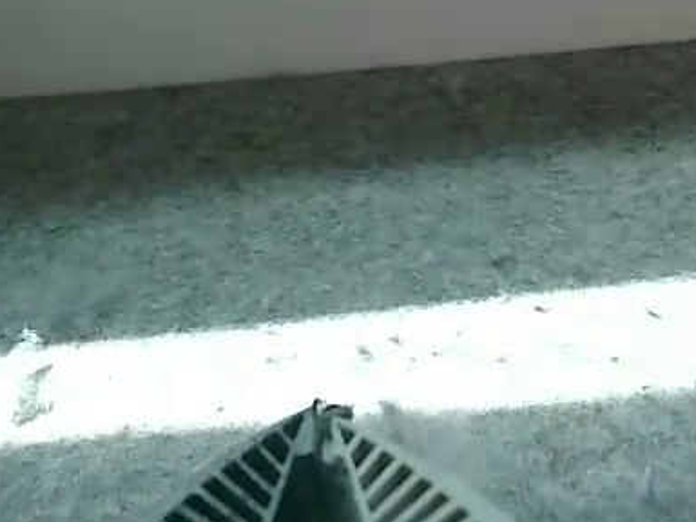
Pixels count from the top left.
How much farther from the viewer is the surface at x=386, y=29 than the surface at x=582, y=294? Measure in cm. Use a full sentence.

Behind the surface at x=582, y=294, at a greater camera distance, sits the surface at x=386, y=29, by 13.5 cm.

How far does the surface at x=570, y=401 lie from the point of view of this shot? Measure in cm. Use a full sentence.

The surface at x=570, y=401 has a depth from the camera of 27.7 cm.

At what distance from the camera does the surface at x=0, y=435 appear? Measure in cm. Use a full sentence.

The camera is separated from the surface at x=0, y=435 by 27.6 cm.

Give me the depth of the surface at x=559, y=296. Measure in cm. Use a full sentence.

The camera is separated from the surface at x=559, y=296 by 31.8 cm.

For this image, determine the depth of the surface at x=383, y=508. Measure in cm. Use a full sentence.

The camera sees the surface at x=383, y=508 at a depth of 10.3 cm.

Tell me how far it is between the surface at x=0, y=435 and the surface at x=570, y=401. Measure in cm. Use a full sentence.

The distance of the surface at x=0, y=435 from the surface at x=570, y=401 is about 19.3 cm.

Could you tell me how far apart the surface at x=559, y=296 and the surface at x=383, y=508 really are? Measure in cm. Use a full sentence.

The distance of the surface at x=559, y=296 from the surface at x=383, y=508 is about 22.9 cm.

